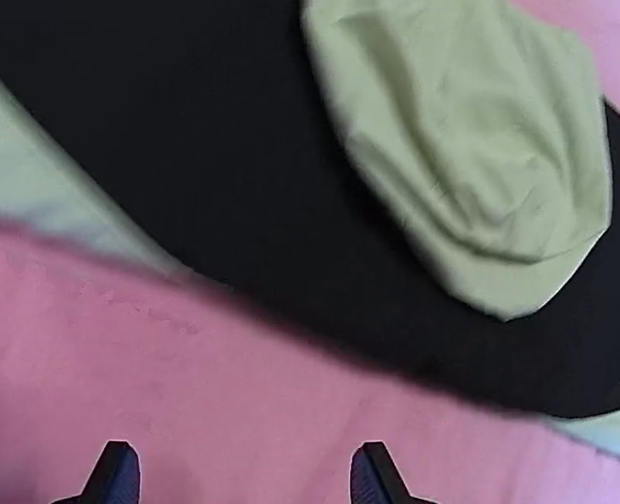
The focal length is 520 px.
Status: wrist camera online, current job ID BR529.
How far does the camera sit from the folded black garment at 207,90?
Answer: 26.5 cm
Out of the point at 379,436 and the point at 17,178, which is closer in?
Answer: The point at 17,178
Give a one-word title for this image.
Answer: Fabrics
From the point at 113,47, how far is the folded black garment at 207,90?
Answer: 5.6 cm
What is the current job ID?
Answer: The current job ID is BR529.
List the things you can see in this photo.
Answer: Black fabric, pale green cloth, pink fabric, two gripper fingertips
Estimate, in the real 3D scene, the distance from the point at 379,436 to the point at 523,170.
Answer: 19.4 cm
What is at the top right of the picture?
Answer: Crumpled pale green cloth
